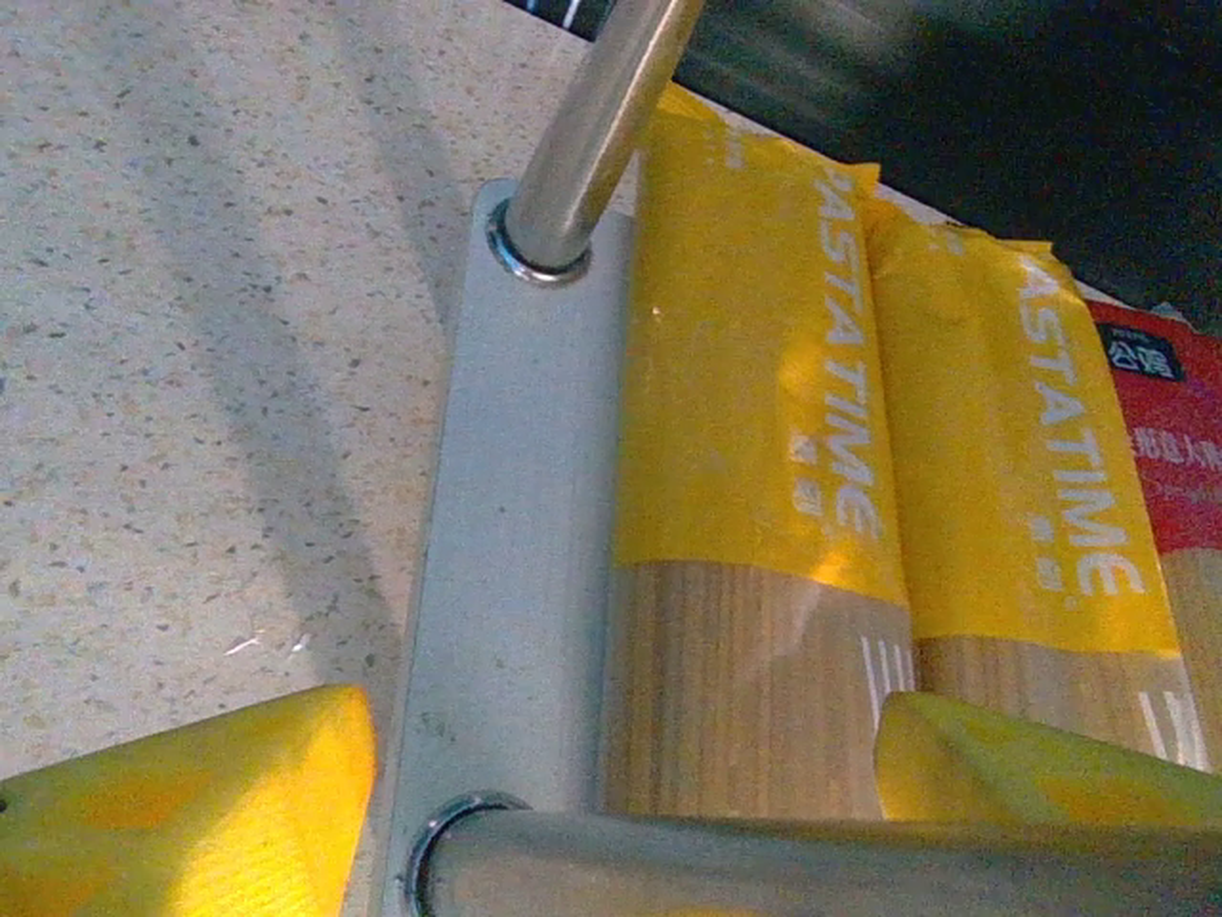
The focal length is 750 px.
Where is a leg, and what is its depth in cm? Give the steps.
Pixel: (592, 115)
Opposite edges: (558, 113), (634, 148)
Size in the image = √((634 − 558)² + (148 − 113)²) = 84 px
Actual size ≈ 1.9 cm
Distance from the camera = focal length × actual size / size in the image = 750 × 1.9 / 84 = 17.0 cm
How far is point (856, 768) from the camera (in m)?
0.16
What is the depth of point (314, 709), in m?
0.08
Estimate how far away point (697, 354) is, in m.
0.19
